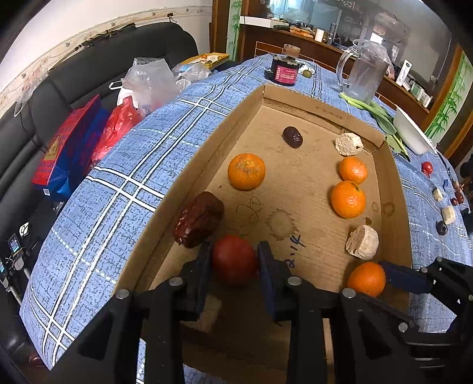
Nearer to camera: the pale chunk, or the cardboard box? Answer: the pale chunk
Range to the big dried date (mm)? Answer: 121 mm
The big dried date, length end to end (mm)? Answer: 44 mm
What's the grasp width for the big dried date (mm)? Answer: 27 mm
Tell me the distance from the viewpoint to the red tomato. Use mm. Answer: 103 mm
